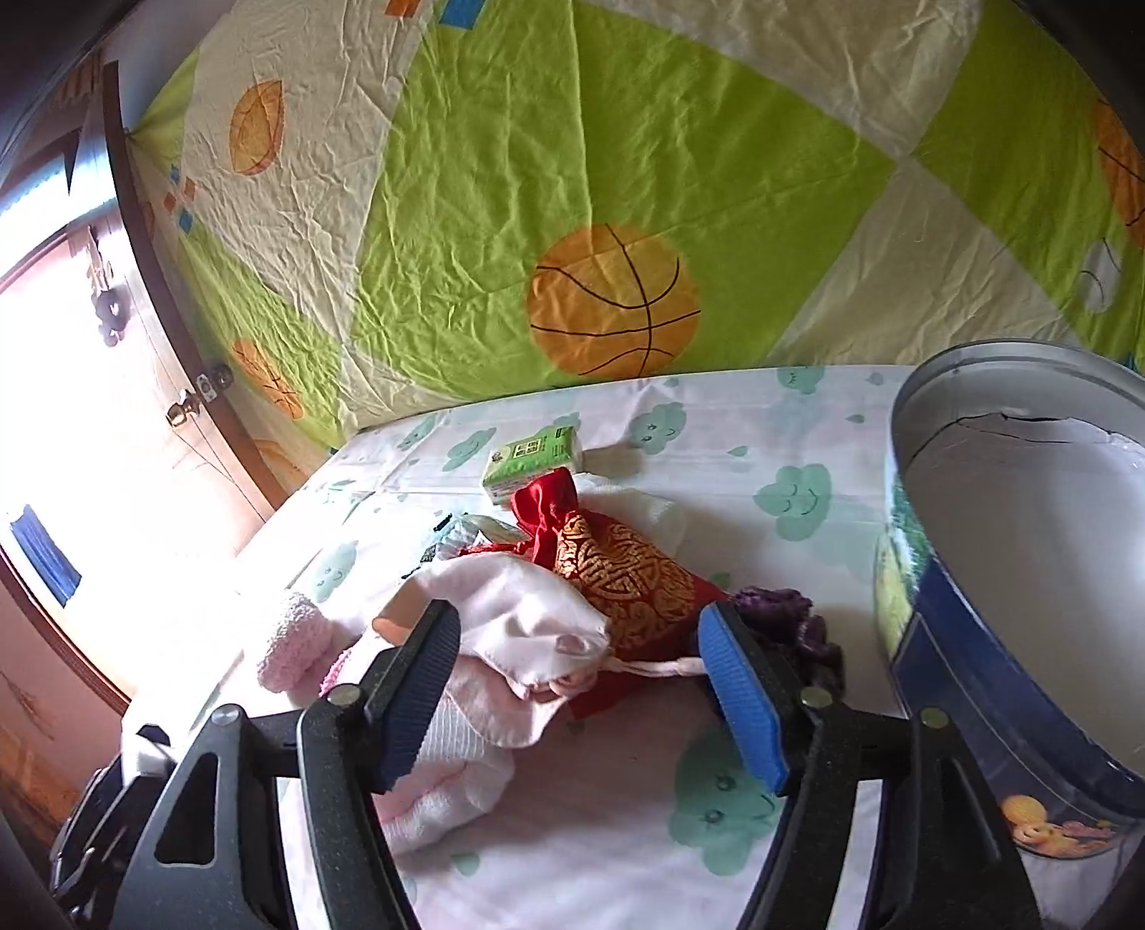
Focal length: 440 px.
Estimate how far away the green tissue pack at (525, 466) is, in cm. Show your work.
Actual size ≈ 7.6 cm
Edge pixels: (481, 487), (578, 441)
Apparent size = sqrt((578 - 481)^2 + (487 - 441)^2) = 107 px
Depth = focal length * actual size / apparent size = 440 * 7.6 / 107 = 31.3 cm
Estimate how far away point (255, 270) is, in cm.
40.9
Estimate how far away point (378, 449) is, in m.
0.523
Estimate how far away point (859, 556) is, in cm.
18.1
